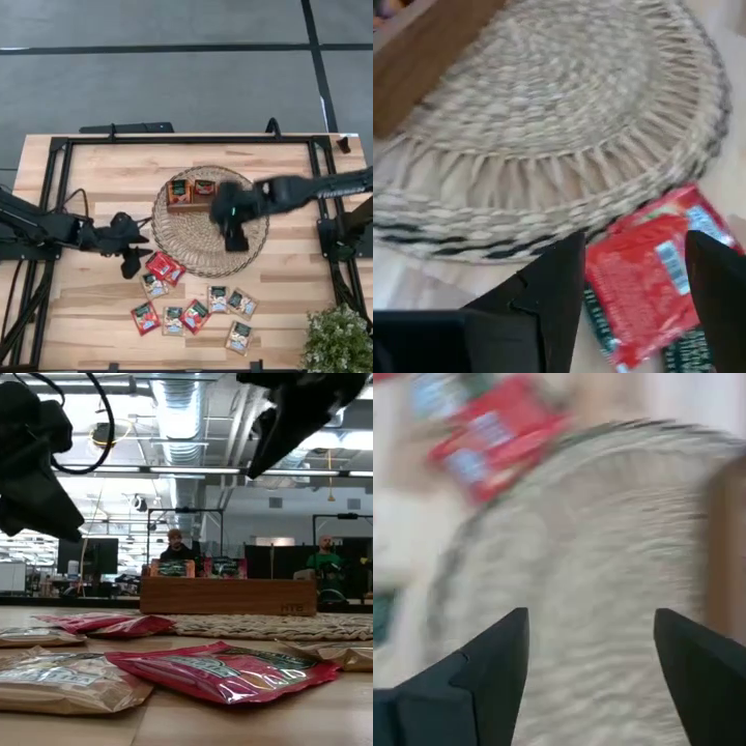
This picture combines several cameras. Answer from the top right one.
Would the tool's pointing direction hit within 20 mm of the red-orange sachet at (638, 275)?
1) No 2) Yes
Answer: 1
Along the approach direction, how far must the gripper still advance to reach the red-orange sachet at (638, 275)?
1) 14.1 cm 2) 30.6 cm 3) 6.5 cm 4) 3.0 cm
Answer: 3
